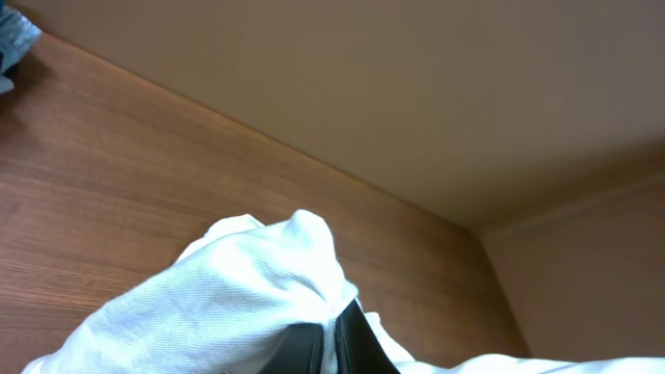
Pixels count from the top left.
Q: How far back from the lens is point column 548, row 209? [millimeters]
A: 974 mm.
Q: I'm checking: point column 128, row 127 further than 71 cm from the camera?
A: No.
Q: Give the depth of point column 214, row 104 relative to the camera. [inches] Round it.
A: 24 in.
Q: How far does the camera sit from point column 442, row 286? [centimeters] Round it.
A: 79 cm.
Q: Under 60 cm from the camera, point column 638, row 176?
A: No.
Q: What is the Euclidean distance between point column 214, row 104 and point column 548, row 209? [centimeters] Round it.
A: 94 cm.
